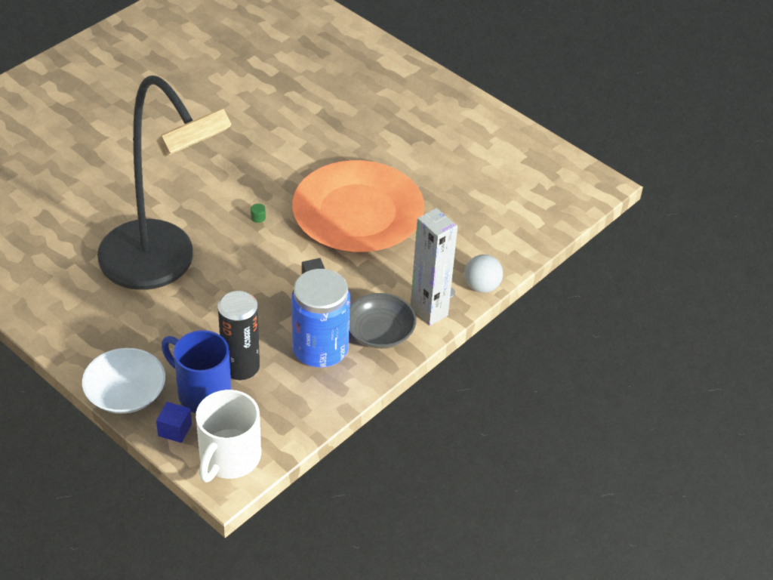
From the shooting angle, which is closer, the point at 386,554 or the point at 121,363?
the point at 121,363

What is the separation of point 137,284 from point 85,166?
29.0 cm

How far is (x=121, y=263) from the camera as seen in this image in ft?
6.94

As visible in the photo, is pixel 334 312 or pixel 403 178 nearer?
pixel 334 312

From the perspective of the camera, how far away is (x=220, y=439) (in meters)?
1.82

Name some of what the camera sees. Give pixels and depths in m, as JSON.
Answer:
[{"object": "block", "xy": [174, 422], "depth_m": 1.900}, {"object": "can", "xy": [240, 333], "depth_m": 1.920}]

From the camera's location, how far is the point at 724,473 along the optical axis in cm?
280.8

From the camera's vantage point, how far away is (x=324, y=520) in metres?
2.69

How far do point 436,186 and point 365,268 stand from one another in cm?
21.5

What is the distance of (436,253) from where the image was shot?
6.464 feet

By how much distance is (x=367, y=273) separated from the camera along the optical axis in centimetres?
214.7

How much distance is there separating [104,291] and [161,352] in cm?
14.7

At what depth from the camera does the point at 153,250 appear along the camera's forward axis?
84.13 inches

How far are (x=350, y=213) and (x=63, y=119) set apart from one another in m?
0.52

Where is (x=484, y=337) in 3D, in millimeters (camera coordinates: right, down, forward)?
(206, 101, 3022)

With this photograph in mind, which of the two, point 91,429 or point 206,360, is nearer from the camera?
point 206,360

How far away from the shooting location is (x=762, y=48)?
3744 millimetres

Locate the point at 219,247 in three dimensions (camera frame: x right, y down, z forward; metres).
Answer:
(-0.253, -0.065, 2.172)
